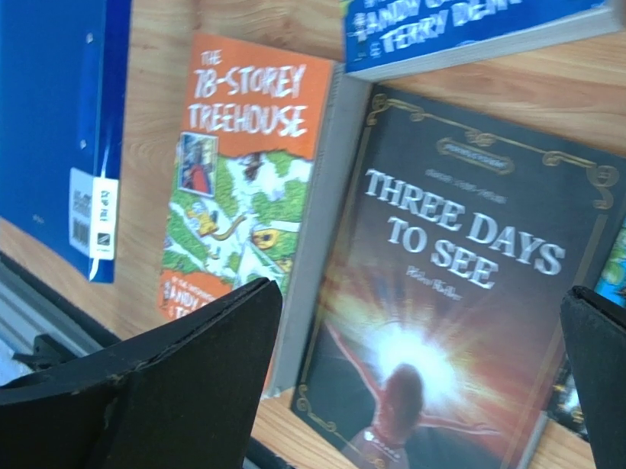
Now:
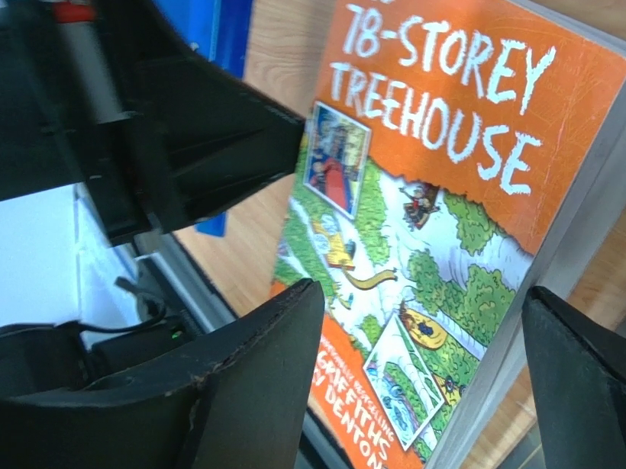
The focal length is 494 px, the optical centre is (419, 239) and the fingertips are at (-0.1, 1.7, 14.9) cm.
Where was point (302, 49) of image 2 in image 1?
[160, 127]
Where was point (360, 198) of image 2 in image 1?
[216, 181]
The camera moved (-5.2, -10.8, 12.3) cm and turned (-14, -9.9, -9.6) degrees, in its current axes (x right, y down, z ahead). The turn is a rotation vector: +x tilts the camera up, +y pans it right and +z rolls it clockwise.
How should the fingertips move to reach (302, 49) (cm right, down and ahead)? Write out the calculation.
Match in image 1: (160, 127)
Lens distortion: small
With the camera's turn undone = (160, 127) rotated by (14, 9.9, 9.6) degrees = (274, -34)
Disparity in y = -34 − 49 = -83 px
Pixels from centre = -34 − 239 = -273 px
Depth = (focal length × move down − pixels from centre × move ahead) ÷ disparity = (494 × (-10.8) − (-273) × 12.3) ÷ (-83) = (-5335.2 − (-3357.9)) ÷ (-83) = -1977.3 ÷ (-83) = 23.8 cm
Right of the camera = (x − centre x) × depth ÷ focal length = (302 − 419) × 23.8 ÷ 494 = -5.6 cm
Down from the camera = (y − centre y) × depth ÷ focal length = (49 − 239) × 23.8 ÷ 494 = -9.2 cm
Offset = (right, down, depth) − fingertips = (-5.6, -9.2, 23.8) − (-0.1, 1.7, 14.9) = (-5.5, -10.9, 8.9) cm
Between the fingers? no
